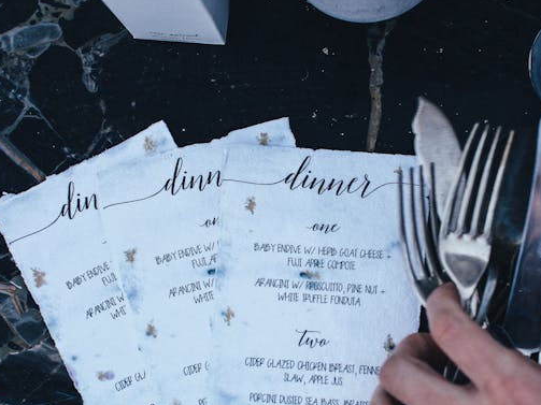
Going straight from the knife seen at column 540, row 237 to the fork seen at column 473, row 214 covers 3 centimetres.
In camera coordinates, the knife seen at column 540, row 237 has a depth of 40 centimetres.
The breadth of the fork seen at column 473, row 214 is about 2 centimetres.
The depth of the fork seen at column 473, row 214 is 40 centimetres.
